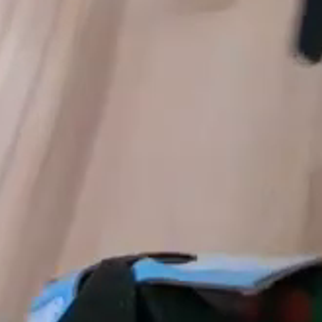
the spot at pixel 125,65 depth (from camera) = 35.6 cm
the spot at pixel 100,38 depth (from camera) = 37.6 cm
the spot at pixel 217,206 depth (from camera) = 28.6 cm
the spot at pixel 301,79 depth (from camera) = 31.2 cm
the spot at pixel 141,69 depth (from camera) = 35.1 cm
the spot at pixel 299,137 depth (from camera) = 29.4 cm
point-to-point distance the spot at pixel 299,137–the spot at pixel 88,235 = 10.6 cm
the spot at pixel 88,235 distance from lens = 30.0 cm
